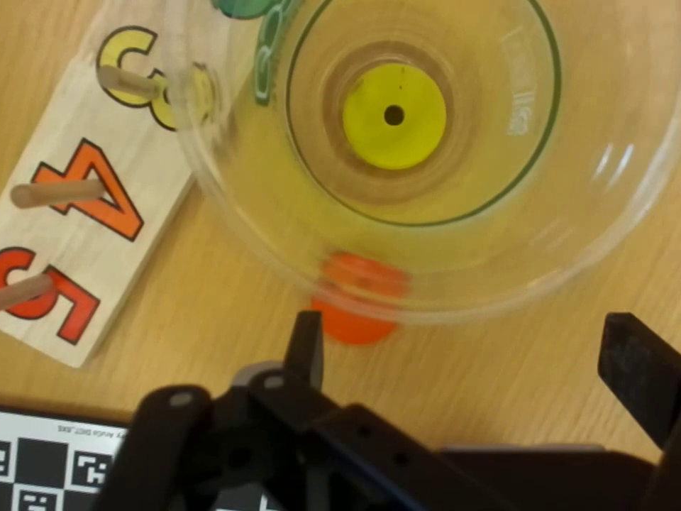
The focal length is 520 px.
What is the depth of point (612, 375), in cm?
15.3
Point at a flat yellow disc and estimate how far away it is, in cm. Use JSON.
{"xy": [394, 142], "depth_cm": 18.8}
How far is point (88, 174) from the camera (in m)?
0.185
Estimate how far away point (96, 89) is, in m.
0.180
